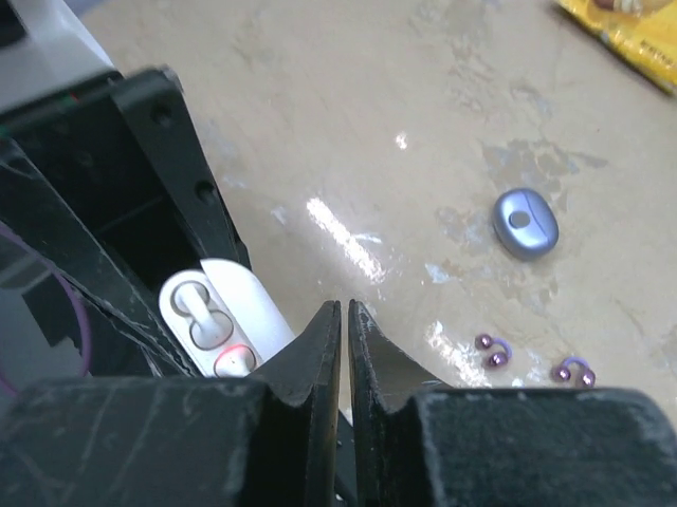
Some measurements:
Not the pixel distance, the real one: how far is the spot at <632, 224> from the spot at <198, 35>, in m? 0.511 m
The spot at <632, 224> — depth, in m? 0.369 m
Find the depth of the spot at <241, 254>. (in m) 0.179 m
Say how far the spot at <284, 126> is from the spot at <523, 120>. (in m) 0.244 m
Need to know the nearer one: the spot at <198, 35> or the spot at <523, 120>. The spot at <523, 120>
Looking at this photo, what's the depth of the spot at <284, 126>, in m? 0.439 m
